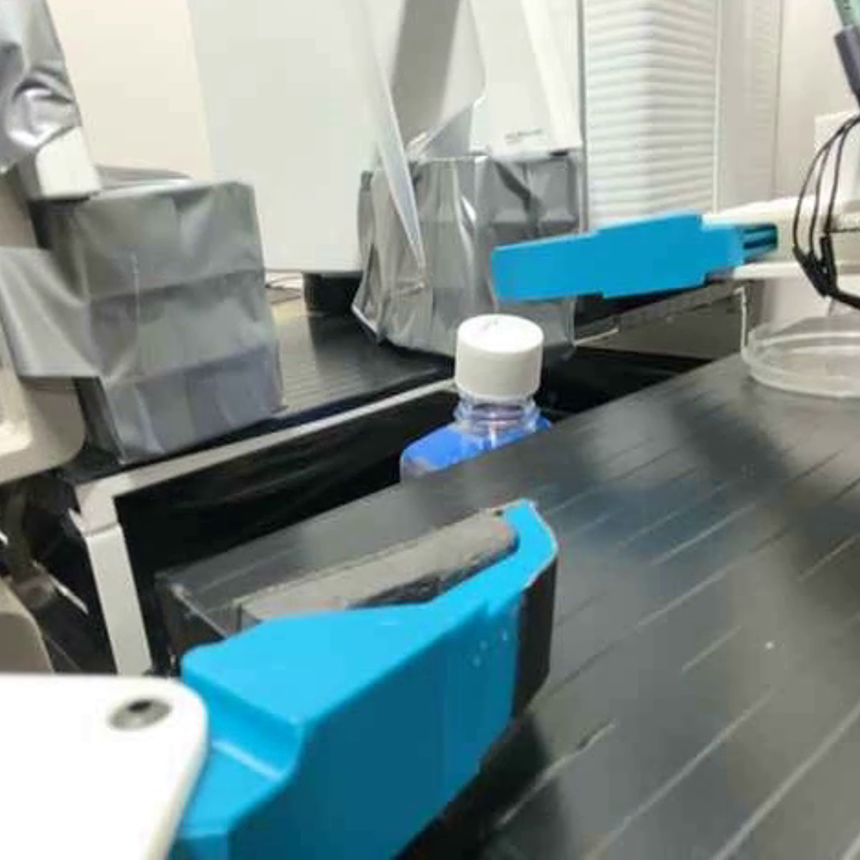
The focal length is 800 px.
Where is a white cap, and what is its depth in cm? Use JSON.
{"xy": [499, 347], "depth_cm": 34.3}
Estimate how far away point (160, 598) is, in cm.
24.8
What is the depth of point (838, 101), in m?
0.72
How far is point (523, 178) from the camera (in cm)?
44.4
